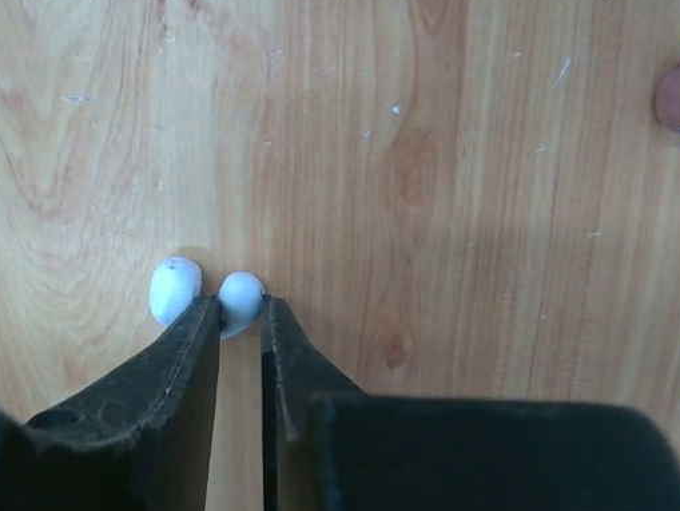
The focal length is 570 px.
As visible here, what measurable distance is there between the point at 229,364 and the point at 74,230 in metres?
0.06

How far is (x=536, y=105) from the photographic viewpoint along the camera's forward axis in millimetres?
147

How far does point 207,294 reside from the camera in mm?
152

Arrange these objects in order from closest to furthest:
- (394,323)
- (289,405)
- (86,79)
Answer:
(289,405)
(86,79)
(394,323)

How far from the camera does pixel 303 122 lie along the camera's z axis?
144 mm

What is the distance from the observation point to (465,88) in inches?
5.70

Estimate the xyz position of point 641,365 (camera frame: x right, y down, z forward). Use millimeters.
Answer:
(79, 29, 164)

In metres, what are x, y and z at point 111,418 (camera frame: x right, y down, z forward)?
(-0.030, 0.021, 0.071)

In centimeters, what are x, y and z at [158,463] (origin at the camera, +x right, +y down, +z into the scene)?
(-2.2, 2.5, 6.6)

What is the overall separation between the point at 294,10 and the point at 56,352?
11.2 centimetres

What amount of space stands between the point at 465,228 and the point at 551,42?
4.8 centimetres

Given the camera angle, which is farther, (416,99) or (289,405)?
(416,99)

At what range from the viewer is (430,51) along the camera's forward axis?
14.2 centimetres

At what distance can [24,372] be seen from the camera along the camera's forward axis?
0.15 meters

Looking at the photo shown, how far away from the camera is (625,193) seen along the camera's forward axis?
0.503 feet

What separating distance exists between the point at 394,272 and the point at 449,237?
16mm

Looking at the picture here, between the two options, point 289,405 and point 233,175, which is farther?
point 233,175

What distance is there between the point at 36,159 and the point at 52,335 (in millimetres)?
49

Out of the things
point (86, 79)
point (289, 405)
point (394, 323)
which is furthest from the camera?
point (394, 323)

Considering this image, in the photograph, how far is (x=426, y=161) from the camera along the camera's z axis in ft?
0.49

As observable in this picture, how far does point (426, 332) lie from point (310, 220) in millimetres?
44

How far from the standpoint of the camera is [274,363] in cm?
9.8

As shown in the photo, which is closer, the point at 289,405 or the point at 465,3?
the point at 289,405
